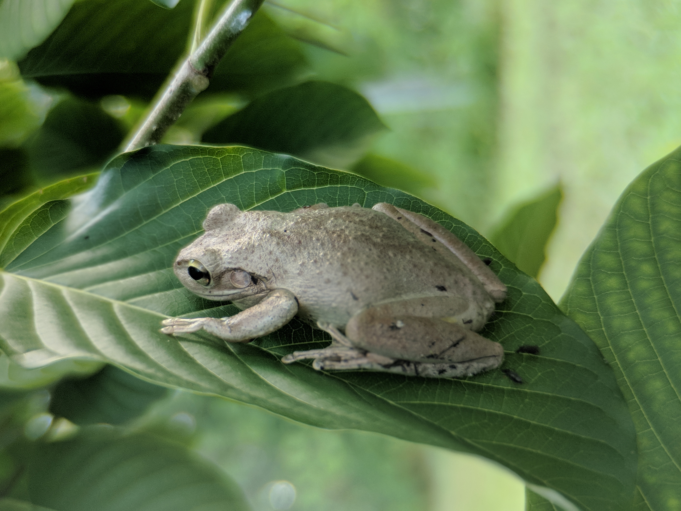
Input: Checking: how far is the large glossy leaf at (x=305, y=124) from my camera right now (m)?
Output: From the lens, the large glossy leaf at (x=305, y=124) is about 0.148 metres away.
